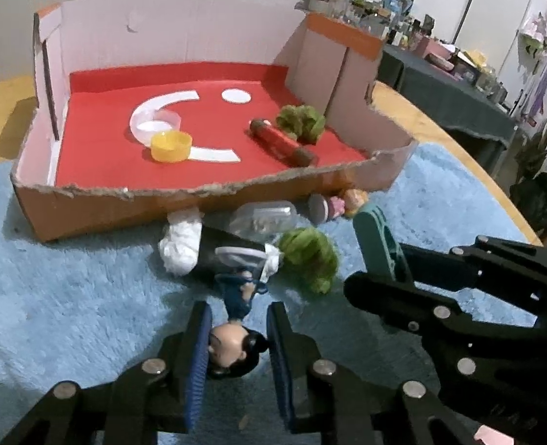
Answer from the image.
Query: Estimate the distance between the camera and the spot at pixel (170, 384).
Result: ~0.070 meters
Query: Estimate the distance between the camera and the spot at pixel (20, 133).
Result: ~0.198 meters
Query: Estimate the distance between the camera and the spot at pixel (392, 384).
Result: ~0.139 meters
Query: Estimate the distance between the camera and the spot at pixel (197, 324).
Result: ~0.098 meters
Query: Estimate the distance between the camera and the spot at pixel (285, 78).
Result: ~0.351 meters
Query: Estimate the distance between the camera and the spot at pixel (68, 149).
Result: ~0.186 meters
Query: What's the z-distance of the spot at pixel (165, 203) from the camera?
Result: ~0.139 meters
